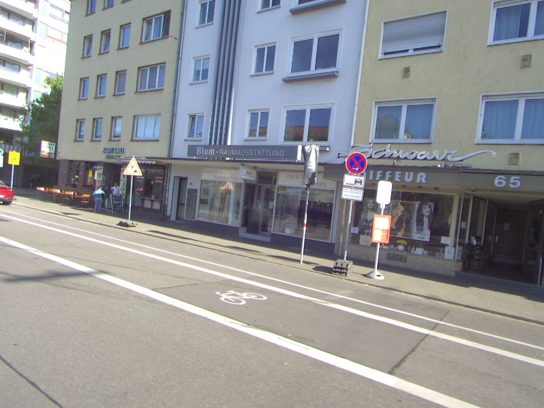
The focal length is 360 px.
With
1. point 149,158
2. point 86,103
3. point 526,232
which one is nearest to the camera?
point 526,232

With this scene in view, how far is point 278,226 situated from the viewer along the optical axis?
50.1 feet

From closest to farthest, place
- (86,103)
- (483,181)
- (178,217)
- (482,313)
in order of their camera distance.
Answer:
(482,313), (483,181), (178,217), (86,103)

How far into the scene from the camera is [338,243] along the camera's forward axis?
13107 millimetres

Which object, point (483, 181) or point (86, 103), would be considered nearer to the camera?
point (483, 181)

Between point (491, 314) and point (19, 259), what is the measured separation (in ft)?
31.2

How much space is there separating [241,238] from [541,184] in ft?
36.3

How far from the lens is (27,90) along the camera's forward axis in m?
48.0

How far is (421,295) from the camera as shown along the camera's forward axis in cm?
803

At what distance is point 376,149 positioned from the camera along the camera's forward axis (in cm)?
1092

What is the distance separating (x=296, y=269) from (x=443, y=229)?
7.23m

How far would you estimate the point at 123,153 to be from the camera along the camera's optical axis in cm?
2200

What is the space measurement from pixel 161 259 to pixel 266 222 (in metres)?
10.2

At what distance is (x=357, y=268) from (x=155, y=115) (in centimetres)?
1493

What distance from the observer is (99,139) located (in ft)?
79.0

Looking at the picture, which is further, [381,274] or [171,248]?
[171,248]

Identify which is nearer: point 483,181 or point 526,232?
point 483,181

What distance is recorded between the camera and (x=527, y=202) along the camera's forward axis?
459 inches

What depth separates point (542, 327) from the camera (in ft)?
20.9

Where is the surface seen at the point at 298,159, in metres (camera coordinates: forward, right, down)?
(12.87, 0.95, -1.56)

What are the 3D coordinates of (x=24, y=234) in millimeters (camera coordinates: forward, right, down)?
(10811, -7056, 863)

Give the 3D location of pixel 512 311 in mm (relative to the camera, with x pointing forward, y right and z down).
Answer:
(7246, 5227, 2247)

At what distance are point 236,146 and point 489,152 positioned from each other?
9186mm
